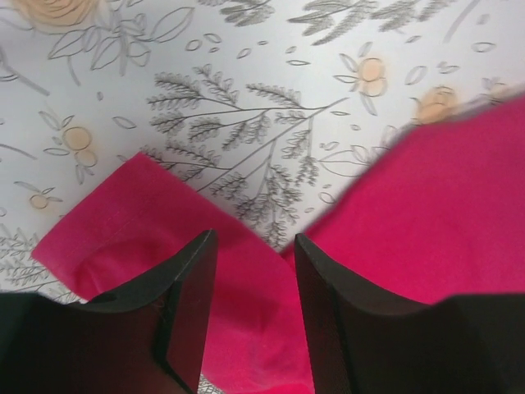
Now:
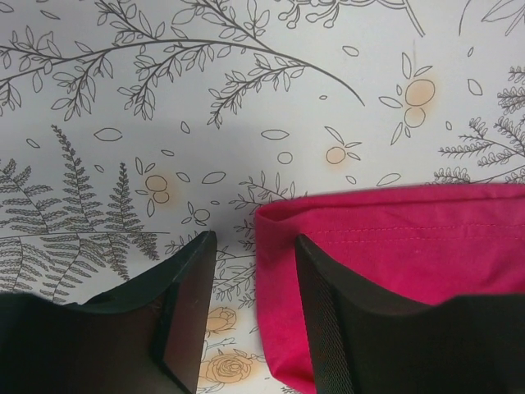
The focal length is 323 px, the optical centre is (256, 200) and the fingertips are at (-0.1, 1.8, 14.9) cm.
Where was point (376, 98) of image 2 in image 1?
[42, 152]
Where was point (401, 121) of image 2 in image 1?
[77, 164]
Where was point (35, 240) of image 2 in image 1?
out of view
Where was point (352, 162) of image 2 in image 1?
[56, 204]
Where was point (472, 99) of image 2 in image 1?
[129, 132]
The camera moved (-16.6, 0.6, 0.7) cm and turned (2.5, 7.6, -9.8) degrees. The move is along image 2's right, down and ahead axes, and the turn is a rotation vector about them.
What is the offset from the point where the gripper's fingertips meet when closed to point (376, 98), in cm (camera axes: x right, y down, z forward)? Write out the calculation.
In image 1: (42, 152)
Lens distortion: small
Corrected for the turn = (42, 152) rotated by (-2.5, -7.6, 9.8) degrees = (-12, 119)
Shift in x = -12 - 376 = -388 px
Pixels from centre = -12 - 256 = -268 px
Depth = (focal length × move right - pixels from centre × move ahead) / shift = (323 × (-16.6) - (-268) × 0.7) / (-388) = (-5361.8 - (-187.6)) / (-388) = -5174.2 / (-388) = 13.3 cm
Right of the camera = (x - centre x) × depth / focal length = (376 - 256) × 13.3 / 323 = 4.9 cm
Down from the camera = (y - centre y) × depth / focal length = (98 - 200) × 13.3 / 323 = -4.2 cm
From the fingertips = (right, down, depth) - fingertips = (4.9, -4.2, 13.3) - (-0.1, 1.8, 14.9) = (5.0, -6.0, -1.6) cm
Between the fingers? no
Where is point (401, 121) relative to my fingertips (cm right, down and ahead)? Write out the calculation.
In image 1: (77, 164)
Lens distortion: small
Corrected for the turn = (77, 164) rotated by (-2.5, -7.6, 9.8) degrees = (26, 139)
Shift in x = 26 - 401 = -375 px
Pixels from centre = 26 - 256 = -230 px
Depth = (focal length × move right - pixels from centre × move ahead) / shift = (323 × (-16.6) - (-230) × 0.7) / (-375) = (-5361.8 - (-161)) / (-375) = -5200.8 / (-375) = 13.9 cm
Right of the camera = (x - centre x) × depth / focal length = (401 - 256) × 13.9 / 323 = 6.2 cm
Down from the camera = (y - centre y) × depth / focal length = (121 - 200) × 13.9 / 323 = -3.4 cm
From the fingertips = (right, down, depth) - fingertips = (6.2, -3.4, 13.9) - (-0.1, 1.8, 14.9) = (6.3, -5.2, -1.0) cm
Between the fingers? no
